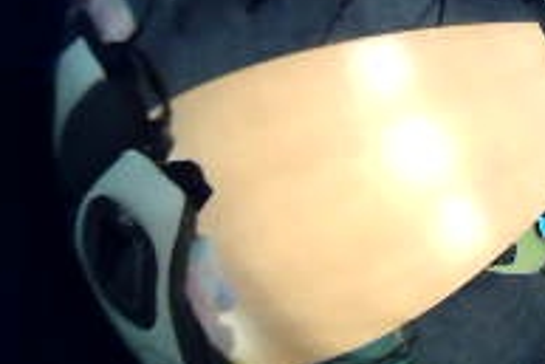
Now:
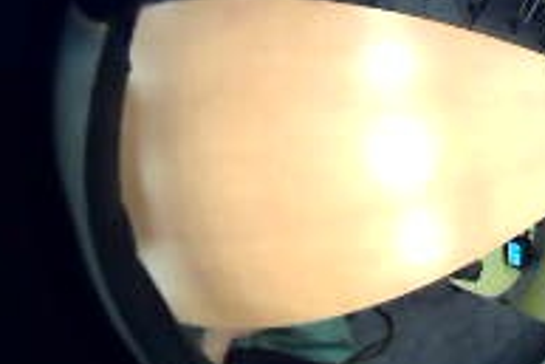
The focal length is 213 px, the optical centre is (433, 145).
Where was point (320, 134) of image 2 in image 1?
[296, 188]
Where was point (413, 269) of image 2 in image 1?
[424, 285]
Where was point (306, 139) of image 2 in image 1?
[286, 197]
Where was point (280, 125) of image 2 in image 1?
[260, 191]
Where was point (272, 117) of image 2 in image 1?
[250, 186]
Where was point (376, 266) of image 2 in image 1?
[386, 292]
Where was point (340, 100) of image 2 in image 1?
[305, 149]
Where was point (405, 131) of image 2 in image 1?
[379, 157]
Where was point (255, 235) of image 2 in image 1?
[272, 290]
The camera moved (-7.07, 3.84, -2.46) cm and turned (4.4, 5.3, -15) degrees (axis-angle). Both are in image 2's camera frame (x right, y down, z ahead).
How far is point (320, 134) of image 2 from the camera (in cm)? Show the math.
In image 1: (296, 188)
Lens distortion: too large to triangulate
Estimated depth ≈ 25.5 cm
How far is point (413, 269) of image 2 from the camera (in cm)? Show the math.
In image 1: (424, 285)
Lens distortion: too large to triangulate
Estimated depth ≈ 30.5 cm
